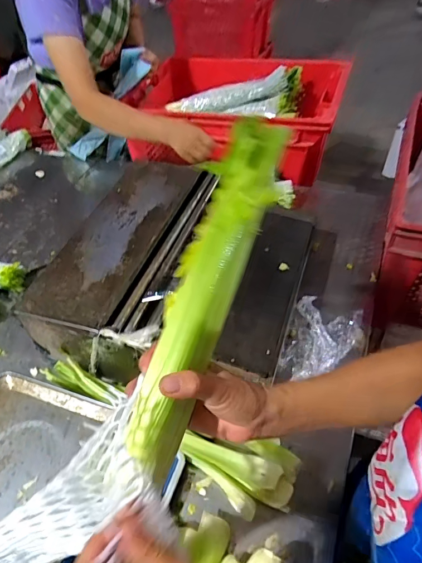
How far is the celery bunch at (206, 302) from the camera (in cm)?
35.1
